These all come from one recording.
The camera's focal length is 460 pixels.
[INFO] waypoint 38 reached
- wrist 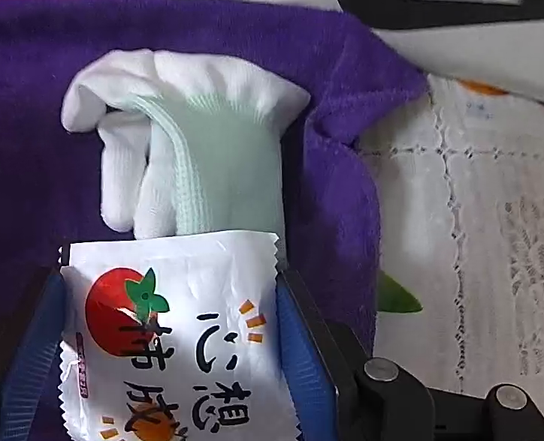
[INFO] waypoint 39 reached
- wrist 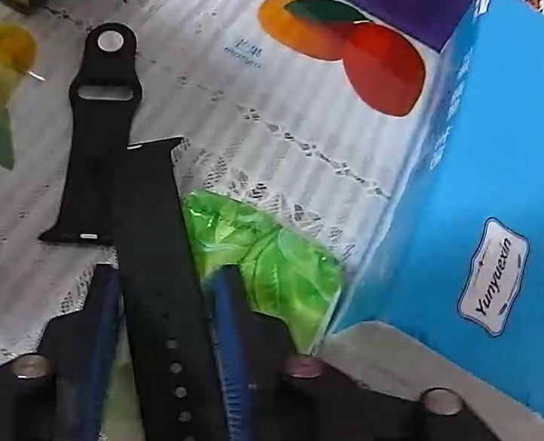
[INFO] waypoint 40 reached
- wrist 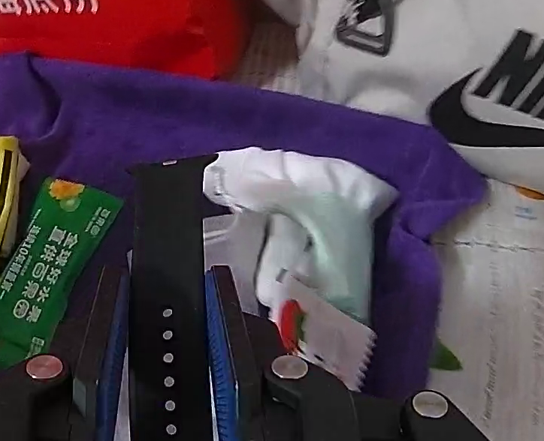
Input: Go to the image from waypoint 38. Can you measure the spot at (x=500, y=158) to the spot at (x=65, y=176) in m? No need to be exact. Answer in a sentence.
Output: The spot at (x=500, y=158) and the spot at (x=65, y=176) are 0.20 metres apart.
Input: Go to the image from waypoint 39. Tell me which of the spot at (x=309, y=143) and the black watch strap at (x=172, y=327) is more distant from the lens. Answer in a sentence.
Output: Out of the spot at (x=309, y=143) and the black watch strap at (x=172, y=327), the one further from the camera is the spot at (x=309, y=143).
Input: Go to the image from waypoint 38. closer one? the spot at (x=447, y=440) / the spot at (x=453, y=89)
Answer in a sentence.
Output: Comparing the spot at (x=447, y=440) with the spot at (x=453, y=89), the nearer to the camera is the spot at (x=447, y=440).
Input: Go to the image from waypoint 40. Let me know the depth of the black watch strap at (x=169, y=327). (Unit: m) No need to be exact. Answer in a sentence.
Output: The depth at the black watch strap at (x=169, y=327) is 0.11 metres.
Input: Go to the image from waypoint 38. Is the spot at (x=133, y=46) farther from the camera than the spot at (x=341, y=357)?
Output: yep
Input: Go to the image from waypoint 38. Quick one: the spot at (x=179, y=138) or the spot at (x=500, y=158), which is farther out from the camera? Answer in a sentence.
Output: For the spot at (x=500, y=158) versus the spot at (x=179, y=138), the deeper object is the spot at (x=500, y=158).
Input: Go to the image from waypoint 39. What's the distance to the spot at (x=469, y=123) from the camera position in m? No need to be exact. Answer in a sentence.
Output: Measured from the camera, the spot at (x=469, y=123) is 0.12 metres away.
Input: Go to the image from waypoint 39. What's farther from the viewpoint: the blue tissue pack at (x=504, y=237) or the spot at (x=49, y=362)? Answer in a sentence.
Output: Of the blue tissue pack at (x=504, y=237) and the spot at (x=49, y=362), the more distant from the viewpoint is the blue tissue pack at (x=504, y=237).
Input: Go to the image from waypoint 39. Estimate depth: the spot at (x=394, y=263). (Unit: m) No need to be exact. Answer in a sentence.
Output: The range from the camera to the spot at (x=394, y=263) is 0.11 metres.
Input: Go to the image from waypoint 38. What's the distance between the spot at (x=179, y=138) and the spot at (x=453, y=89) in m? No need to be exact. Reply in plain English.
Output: Straight-line distance, the spot at (x=179, y=138) to the spot at (x=453, y=89): 0.16 metres.
